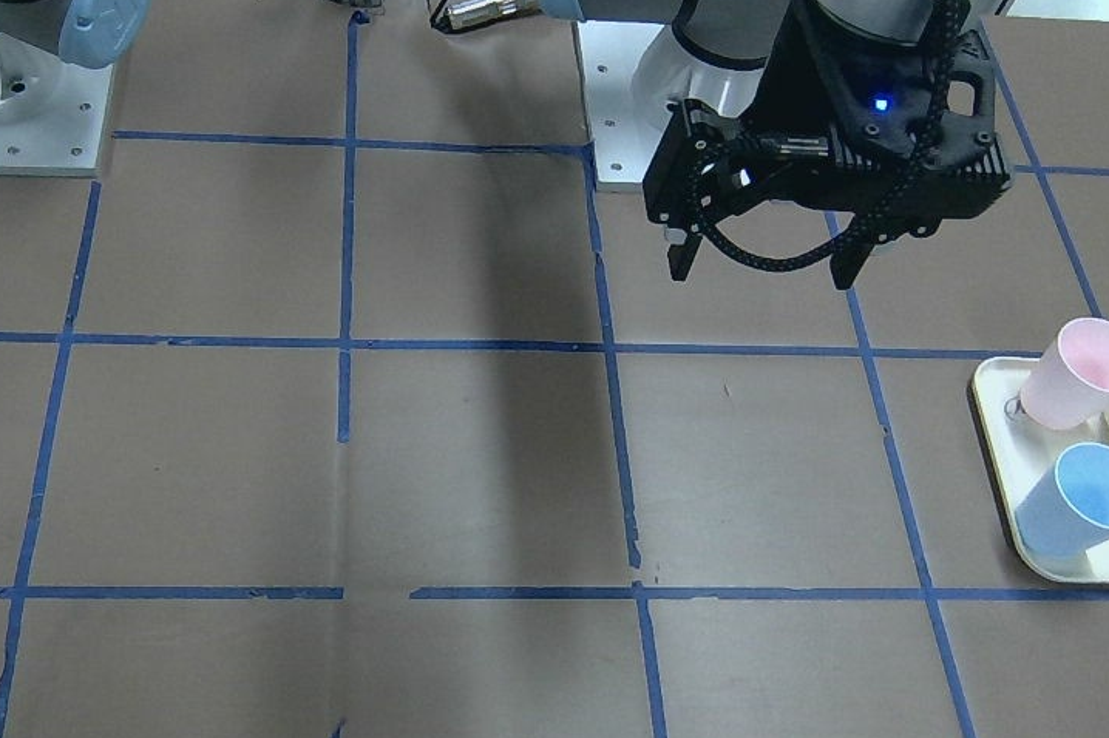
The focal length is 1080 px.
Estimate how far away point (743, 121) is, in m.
0.516
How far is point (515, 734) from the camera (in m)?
0.802
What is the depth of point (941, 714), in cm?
82.7
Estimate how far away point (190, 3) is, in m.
1.176
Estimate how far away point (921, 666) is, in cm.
84.1
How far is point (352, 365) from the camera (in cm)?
95.6
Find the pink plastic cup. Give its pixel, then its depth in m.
(1089, 362), 0.942 m
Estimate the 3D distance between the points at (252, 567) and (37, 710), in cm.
18.9
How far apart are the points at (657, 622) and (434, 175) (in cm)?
49.8
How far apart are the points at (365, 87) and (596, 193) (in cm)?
27.3
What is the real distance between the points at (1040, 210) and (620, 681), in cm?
68.2
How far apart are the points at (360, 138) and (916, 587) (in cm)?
66.6
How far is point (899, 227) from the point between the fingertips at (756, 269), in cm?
7.5
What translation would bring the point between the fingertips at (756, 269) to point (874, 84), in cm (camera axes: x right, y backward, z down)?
0.4, 15.0, -5.5
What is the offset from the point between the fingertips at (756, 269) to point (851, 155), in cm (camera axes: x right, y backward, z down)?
-1.6, 17.7, -1.8
